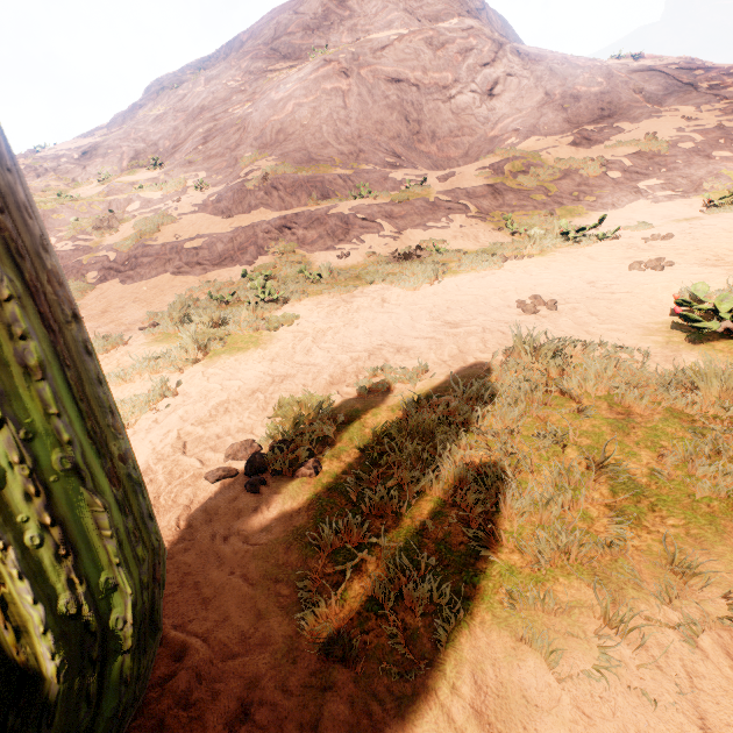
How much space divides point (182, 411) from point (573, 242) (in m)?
9.13

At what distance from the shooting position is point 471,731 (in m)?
1.06

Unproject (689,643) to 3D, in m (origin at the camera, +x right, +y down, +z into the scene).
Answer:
(0.99, 0.85, 1.15)

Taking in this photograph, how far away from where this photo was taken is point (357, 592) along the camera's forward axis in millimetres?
1537

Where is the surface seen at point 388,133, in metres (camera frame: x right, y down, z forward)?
(1.03, -11.11, 17.67)

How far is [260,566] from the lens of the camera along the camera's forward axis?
5.63 ft

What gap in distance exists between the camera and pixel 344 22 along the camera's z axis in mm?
28251

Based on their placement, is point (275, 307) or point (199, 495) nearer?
point (199, 495)

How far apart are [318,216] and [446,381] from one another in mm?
10516

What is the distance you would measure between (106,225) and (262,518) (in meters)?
17.1

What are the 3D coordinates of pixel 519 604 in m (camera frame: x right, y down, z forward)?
(0.56, 0.87, 1.36)

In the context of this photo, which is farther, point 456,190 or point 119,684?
point 456,190

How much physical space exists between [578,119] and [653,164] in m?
5.93

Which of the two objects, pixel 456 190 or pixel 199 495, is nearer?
pixel 199 495

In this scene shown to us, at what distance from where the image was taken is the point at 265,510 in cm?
214

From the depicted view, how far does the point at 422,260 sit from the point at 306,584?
8907 millimetres

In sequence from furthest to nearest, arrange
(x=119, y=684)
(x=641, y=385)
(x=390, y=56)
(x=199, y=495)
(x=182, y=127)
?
1. (x=182, y=127)
2. (x=390, y=56)
3. (x=641, y=385)
4. (x=199, y=495)
5. (x=119, y=684)

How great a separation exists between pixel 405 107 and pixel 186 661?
2241cm

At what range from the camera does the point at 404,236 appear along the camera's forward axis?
37.6 feet

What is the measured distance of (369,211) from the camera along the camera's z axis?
40.3 ft

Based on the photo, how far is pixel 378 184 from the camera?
14979mm

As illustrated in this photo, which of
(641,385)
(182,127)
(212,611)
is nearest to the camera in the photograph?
(212,611)

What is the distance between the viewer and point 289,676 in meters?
1.27
